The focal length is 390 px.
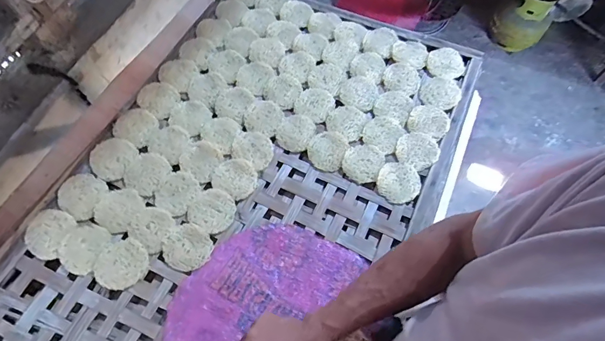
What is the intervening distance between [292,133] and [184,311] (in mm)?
357

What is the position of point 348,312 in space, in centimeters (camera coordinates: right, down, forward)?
(5.6, 17.3, 47.4)

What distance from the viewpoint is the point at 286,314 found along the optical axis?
1.992ft

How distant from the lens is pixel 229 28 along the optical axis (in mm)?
842

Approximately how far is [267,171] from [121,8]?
24.59 inches

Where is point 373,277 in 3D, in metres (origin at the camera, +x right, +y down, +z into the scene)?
(0.087, 0.131, 0.476)

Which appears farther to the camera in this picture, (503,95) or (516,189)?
(503,95)

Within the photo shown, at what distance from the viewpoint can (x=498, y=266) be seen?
30.3 centimetres

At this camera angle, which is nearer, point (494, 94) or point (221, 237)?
point (221, 237)

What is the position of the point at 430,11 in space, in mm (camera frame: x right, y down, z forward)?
(586, -727, 1775)

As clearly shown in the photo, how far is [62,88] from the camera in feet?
2.69

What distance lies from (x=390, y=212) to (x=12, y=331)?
61.7 centimetres

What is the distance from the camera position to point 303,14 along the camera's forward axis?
858 millimetres

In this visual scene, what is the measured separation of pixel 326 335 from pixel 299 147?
1.150 feet

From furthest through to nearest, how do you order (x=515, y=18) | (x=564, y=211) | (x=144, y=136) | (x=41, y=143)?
(x=515, y=18)
(x=41, y=143)
(x=144, y=136)
(x=564, y=211)

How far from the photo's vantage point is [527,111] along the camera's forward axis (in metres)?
1.55

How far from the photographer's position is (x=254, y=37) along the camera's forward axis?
83.0 cm

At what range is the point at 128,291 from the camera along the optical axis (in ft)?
2.01

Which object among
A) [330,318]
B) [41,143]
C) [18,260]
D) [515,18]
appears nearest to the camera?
[330,318]

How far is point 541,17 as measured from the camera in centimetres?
154.6

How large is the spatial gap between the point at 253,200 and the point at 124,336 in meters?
0.29

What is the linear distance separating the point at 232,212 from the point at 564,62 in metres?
1.63

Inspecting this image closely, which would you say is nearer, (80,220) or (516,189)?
(516,189)
